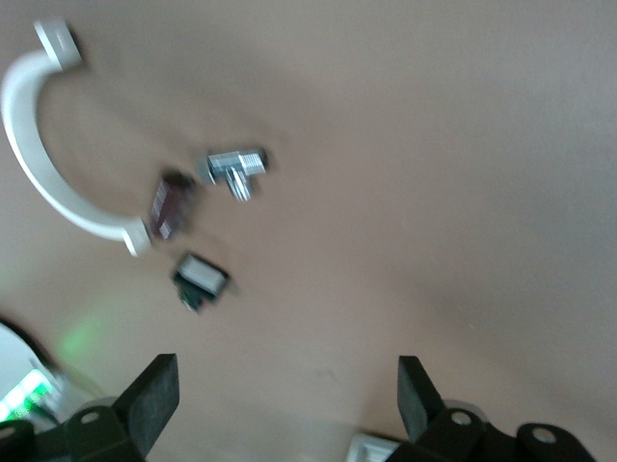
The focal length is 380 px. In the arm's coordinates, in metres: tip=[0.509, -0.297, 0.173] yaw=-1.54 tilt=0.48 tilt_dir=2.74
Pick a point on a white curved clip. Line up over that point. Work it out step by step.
White curved clip: pixel (26, 76)
Going straight down, the gripper lands at: (342, 205)
Offset right in the picture ~ -0.257 m
Offset up in the picture ~ 0.104 m
Picture right, in the arm's axes = (cos(yaw), sin(yaw)) = (cos(-1.54), sin(-1.54)) = (0.031, -1.000)
Picture up, in the arm's axes = (-sin(yaw), cos(yaw)) = (1.000, 0.031)
Move = offset right * picture right + offset up * picture up = -0.257 * (0.031, -1.000) + 0.104 * (1.000, 0.031) = (0.096, 0.260) m
Goal = tip + move = (0.509, -0.297) + (0.096, 0.260) = (0.605, -0.037) m
Distance to move = sqrt(0.096**2 + 0.260**2) = 0.277 m
Already lined up (within 0.02 m)? 0.277 >= 0.02, so no
